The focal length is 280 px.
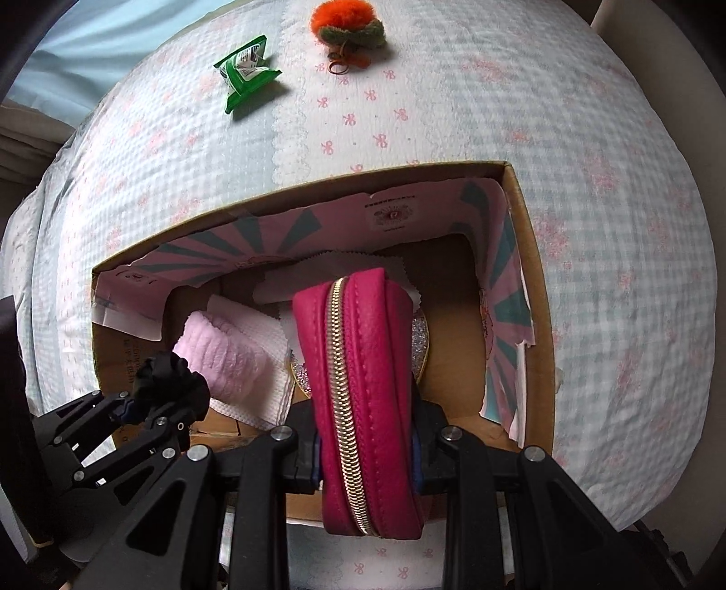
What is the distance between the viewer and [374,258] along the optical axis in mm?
197

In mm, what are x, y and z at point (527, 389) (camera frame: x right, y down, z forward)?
(77, 37, 112)

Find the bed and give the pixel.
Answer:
(612, 181)

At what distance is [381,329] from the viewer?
85 mm

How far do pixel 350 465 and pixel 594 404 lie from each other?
0.767 ft

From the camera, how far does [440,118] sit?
202mm

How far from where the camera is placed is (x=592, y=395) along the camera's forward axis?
174mm

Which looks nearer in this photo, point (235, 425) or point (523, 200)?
point (523, 200)

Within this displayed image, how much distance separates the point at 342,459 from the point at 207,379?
5.88 inches

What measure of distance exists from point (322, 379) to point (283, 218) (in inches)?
3.58

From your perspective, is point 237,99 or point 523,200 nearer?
point 523,200

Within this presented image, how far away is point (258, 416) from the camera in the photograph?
0.221 meters

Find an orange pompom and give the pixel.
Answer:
[346,20]

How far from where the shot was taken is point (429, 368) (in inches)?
7.83

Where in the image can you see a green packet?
(247, 70)

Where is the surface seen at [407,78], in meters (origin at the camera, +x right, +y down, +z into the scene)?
(0.044, -0.233, 0.205)

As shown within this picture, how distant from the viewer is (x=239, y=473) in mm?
65

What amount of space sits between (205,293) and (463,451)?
0.245m

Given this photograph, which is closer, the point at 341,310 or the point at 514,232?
the point at 341,310

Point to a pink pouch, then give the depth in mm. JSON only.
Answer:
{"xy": [363, 363], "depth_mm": 82}

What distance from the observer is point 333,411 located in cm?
8.1
